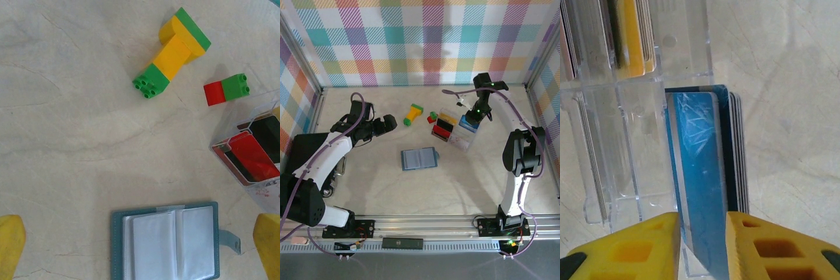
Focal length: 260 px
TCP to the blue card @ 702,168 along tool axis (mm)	20
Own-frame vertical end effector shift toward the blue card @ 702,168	up
